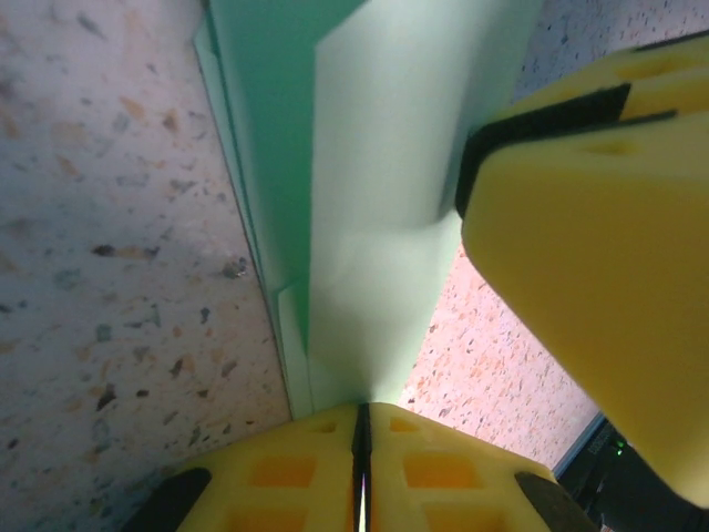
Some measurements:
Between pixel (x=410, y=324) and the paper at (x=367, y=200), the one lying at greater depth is pixel (x=410, y=324).
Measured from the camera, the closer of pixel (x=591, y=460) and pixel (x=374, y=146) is pixel (x=374, y=146).
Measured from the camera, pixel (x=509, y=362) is 0.150 m away.
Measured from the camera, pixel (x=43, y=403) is 0.049 m away.
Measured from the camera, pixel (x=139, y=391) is 0.057 m away.
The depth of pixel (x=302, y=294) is 0.070 m.
